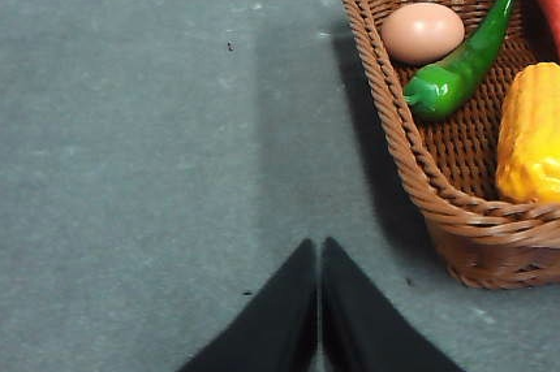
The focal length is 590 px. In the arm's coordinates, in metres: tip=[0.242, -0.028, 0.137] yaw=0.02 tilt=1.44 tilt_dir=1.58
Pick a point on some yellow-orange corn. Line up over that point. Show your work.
Yellow-orange corn: pixel (547, 135)
Spot straight below the gripper: below the picture
Offset right in the picture ≈ 0.106 m
Offset up in the picture ≈ 0.143 m
Picture right, in the arm's axes = (cos(yaw), sin(yaw)) = (cos(0.02), sin(0.02)) = (1.000, 0.020)
Picture up, in the arm's axes = (-sin(yaw), cos(yaw)) = (-0.020, 1.000)
Move = offset right · picture right + offset up · picture up = 0.106 · (1.000, 0.020) + 0.143 · (-0.020, 1.000) = (0.103, 0.145) m
Goal = tip + move = (0.242, -0.028) + (0.103, 0.145) = (0.345, 0.117) m
Length of the move = √(0.103² + 0.145²) = 0.178 m
Lined up before moving (within 0.02 m)? 0.178 ≥ 0.02, so no
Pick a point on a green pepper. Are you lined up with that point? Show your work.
Green pepper: pixel (466, 60)
Spot straight below the gripper: below the picture
Offset right in the picture ≈ 0.095 m
Offset up in the picture ≈ 0.256 m
Picture right, in the arm's axes = (cos(yaw), sin(yaw)) = (cos(0.02), sin(0.02)) = (1.000, 0.020)
Picture up, in the arm's axes = (-sin(yaw), cos(yaw)) = (-0.020, 1.000)
Move = offset right · picture right + offset up · picture up = 0.095 · (1.000, 0.020) + 0.256 · (-0.020, 1.000) = (0.090, 0.258) m
Goal = tip + move = (0.242, -0.028) + (0.090, 0.258) = (0.332, 0.230) m
Length of the move = √(0.090² + 0.258²) = 0.273 m
Lined up (within 0.02 m)? 0.273 ≥ 0.02, so no
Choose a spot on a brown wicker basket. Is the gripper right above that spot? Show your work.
Brown wicker basket: pixel (408, 126)
Spot straight below the gripper: below the picture
Offset right in the picture ≈ 0.041 m
Offset up in the picture ≈ 0.141 m
Picture right, in the arm's axes = (cos(yaw), sin(yaw)) = (cos(0.02), sin(0.02)) = (1.000, 0.020)
Picture up, in the arm's axes = (-sin(yaw), cos(yaw)) = (-0.020, 1.000)
Move = offset right · picture right + offset up · picture up = 0.041 · (1.000, 0.020) + 0.141 · (-0.020, 1.000) = (0.038, 0.142) m
Goal = tip + move = (0.242, -0.028) + (0.038, 0.142) = (0.280, 0.114) m
Length of the move = √(0.038² + 0.142²) = 0.147 m
Lined up (within 0.02 m)? 0.147 ≥ 0.02, so no
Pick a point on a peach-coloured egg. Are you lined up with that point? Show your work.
Peach-coloured egg: pixel (423, 33)
Spot straight below the gripper: below the picture
Offset right in the picture ≈ 0.074 m
Offset up in the picture ≈ 0.296 m
Picture right, in the arm's axes = (cos(yaw), sin(yaw)) = (cos(0.02), sin(0.02)) = (1.000, 0.020)
Picture up, in the arm's axes = (-sin(yaw), cos(yaw)) = (-0.020, 1.000)
Move = offset right · picture right + offset up · picture up = 0.074 · (1.000, 0.020) + 0.296 · (-0.020, 1.000) = (0.068, 0.297) m
Goal = tip + move = (0.242, -0.028) + (0.068, 0.297) = (0.310, 0.269) m
Length of the move = √(0.068² + 0.297²) = 0.305 m
Lined up (within 0.02 m)? 0.305 ≥ 0.02, so no
